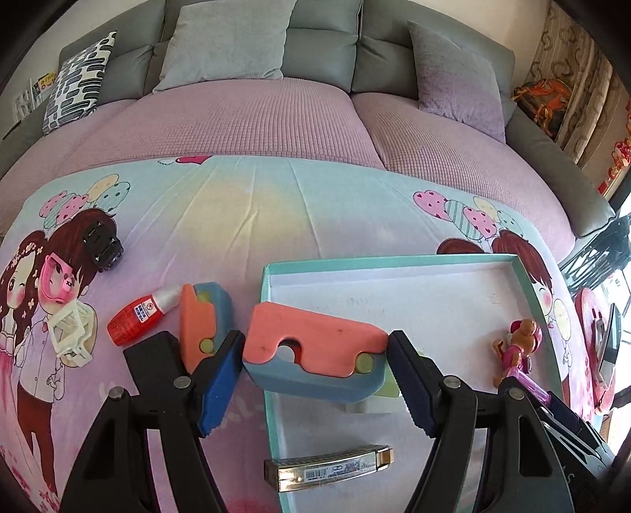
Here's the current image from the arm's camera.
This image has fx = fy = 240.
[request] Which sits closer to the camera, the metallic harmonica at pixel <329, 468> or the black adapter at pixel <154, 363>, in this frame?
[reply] The metallic harmonica
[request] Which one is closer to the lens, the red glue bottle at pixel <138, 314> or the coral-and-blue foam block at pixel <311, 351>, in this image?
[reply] The coral-and-blue foam block
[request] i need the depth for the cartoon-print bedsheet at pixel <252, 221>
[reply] About 224 millimetres
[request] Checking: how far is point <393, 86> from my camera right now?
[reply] About 606 millimetres
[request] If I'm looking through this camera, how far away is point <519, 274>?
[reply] About 213 millimetres
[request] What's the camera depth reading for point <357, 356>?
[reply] About 105 millimetres
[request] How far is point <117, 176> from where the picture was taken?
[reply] About 242 millimetres
